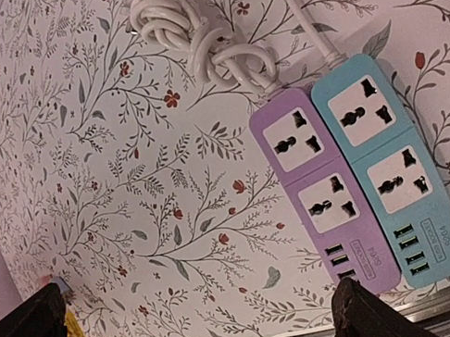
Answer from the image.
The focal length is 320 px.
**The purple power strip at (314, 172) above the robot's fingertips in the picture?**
Yes.

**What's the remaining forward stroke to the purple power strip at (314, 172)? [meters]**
The purple power strip at (314, 172) is 0.109 meters ahead.

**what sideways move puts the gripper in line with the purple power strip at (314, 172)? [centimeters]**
From here, 7.8 centimeters right.

